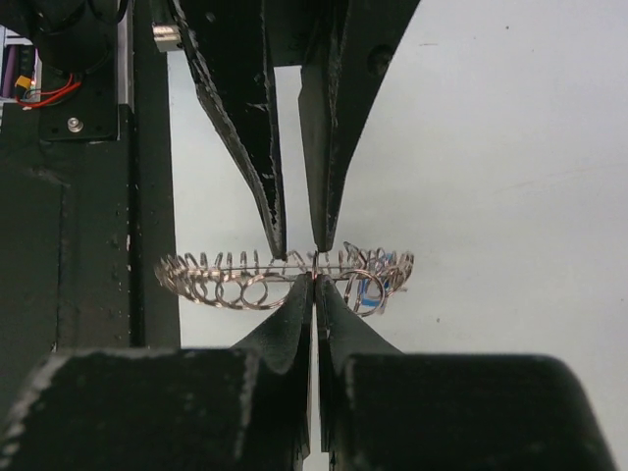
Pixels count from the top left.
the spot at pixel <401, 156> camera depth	17 in
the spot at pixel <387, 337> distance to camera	15 in
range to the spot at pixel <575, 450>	1 in
